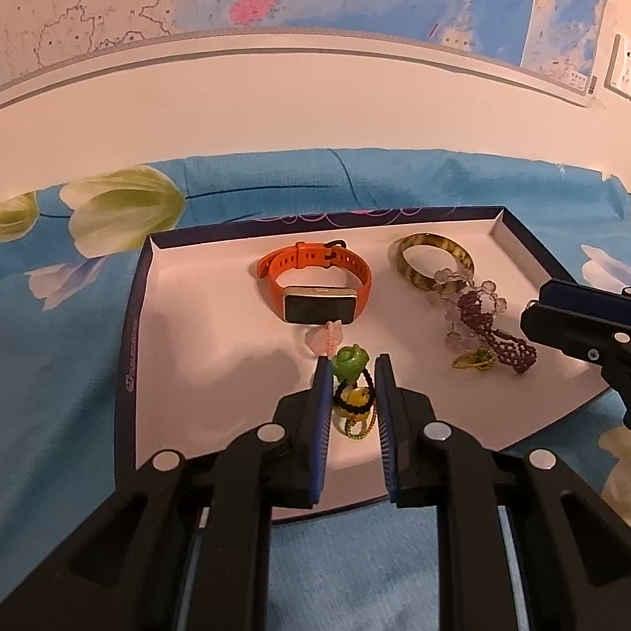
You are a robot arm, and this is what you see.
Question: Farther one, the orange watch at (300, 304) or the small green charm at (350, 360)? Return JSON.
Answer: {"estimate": "orange watch"}

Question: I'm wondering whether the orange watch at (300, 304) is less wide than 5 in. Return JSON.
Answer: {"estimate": true}

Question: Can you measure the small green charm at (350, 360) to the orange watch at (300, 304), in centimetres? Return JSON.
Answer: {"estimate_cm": 7.7}

